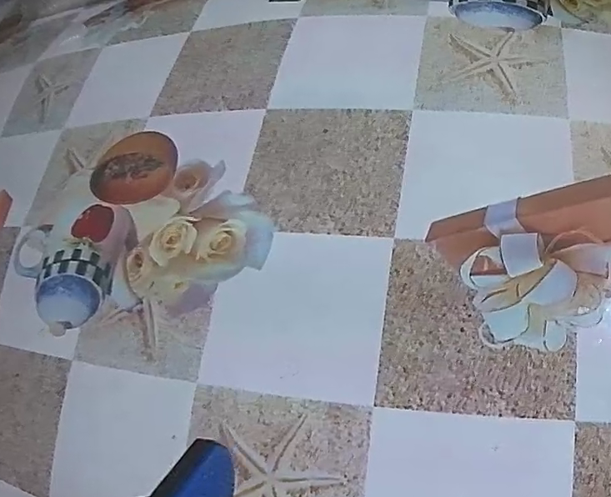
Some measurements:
| deeper object, pixel (215, 20) vs pixel (543, 112) | Pixel (215, 20) |
| pixel (420, 7) distance from lens | 23.9 cm |
| farther target (pixel (333, 409), pixel (366, 169)) | Pixel (366, 169) |
